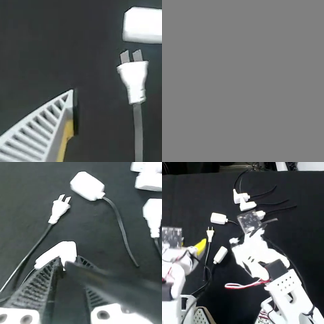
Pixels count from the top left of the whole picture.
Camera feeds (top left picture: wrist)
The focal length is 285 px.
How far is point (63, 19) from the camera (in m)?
0.304
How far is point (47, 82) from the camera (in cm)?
26.6
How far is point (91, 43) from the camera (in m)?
0.286
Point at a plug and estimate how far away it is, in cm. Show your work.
Position in the image: (134, 78)
Edge pixels: (120, 77), (145, 77)
Span in pixels = 145 - 120 = 25 px
True span ≈ 2.3 cm
Distance from the camera = focal length * true span / span in pixels = 285 * 2.3 / 25 = 26.2 cm
